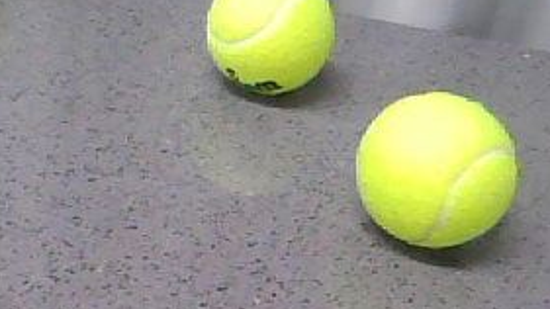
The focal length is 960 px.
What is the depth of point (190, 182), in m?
0.44
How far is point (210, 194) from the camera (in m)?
0.43
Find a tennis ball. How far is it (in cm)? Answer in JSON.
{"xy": [437, 165], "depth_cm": 39.0}
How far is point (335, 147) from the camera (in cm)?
48.6
